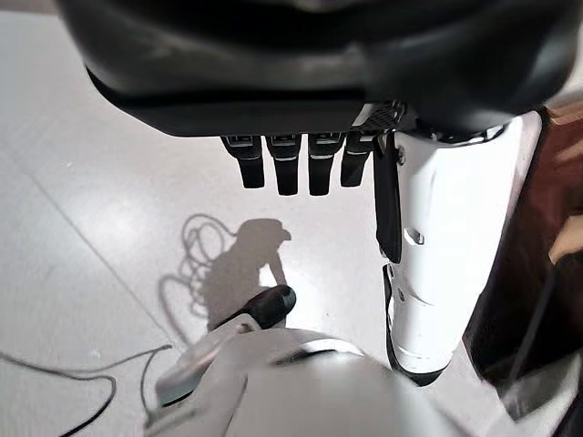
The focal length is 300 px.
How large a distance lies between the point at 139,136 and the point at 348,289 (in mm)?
543

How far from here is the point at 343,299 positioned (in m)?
0.59

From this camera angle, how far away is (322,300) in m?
0.58

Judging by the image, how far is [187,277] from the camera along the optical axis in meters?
0.57

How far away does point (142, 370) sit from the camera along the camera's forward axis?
526 mm

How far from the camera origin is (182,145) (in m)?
0.64

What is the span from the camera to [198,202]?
0.60 metres

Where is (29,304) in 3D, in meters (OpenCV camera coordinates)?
(-0.494, 0.165, 0.533)

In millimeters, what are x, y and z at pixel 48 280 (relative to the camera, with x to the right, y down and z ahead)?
(-469, 125, 545)

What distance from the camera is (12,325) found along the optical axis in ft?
1.72

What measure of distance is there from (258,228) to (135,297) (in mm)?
261

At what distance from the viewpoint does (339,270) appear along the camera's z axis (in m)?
0.60

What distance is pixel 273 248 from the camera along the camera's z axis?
0.60m

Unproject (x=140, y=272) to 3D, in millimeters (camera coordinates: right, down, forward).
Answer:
(-306, 112, 563)

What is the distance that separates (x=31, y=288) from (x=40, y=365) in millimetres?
137

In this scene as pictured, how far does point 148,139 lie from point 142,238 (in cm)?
21.5

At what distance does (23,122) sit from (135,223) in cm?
32.7

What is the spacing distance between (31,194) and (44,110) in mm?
185
